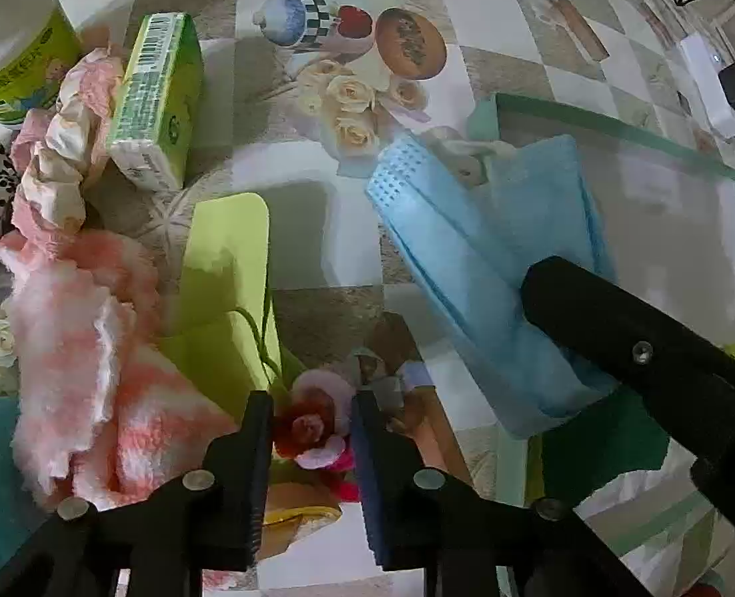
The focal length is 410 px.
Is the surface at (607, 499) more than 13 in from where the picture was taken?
No

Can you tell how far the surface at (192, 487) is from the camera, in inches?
2.7

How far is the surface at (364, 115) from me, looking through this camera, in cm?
18.1

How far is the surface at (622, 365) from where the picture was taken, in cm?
7.8

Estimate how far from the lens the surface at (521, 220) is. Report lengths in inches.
4.3

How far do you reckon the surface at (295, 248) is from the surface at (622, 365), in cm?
13.0

